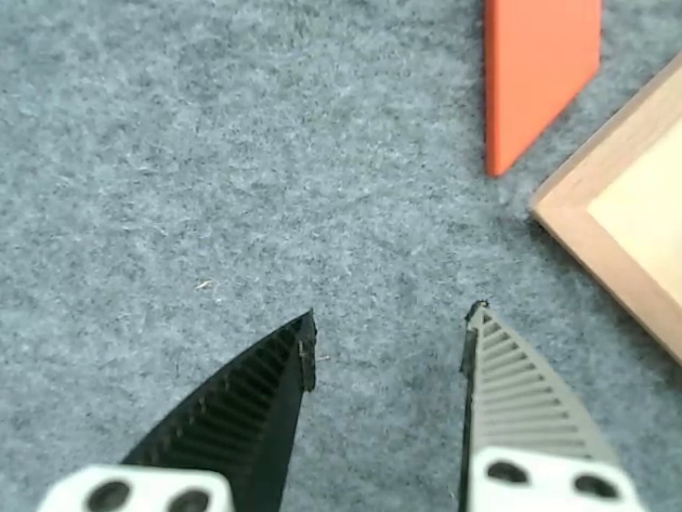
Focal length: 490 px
Question: How far is the orange parallelogram at (536, 61) beyond the surface at (511, 390) as seen from the camera?
Answer: around 26mm

Question: Which is closer to where the photo was taken from, the surface at (70, 248) or the surface at (547, 87)?
Answer: the surface at (547, 87)

Question: Estimate the distance between the camera and the tray at (601, 181).
Answer: around 124mm

Question: Is the camera closer to the surface at (405, 115) than to the surface at (152, 489)?
Answer: no

Question: Which has the lower depth value, the surface at (366, 440) or the surface at (654, 165)?
Answer: the surface at (654, 165)

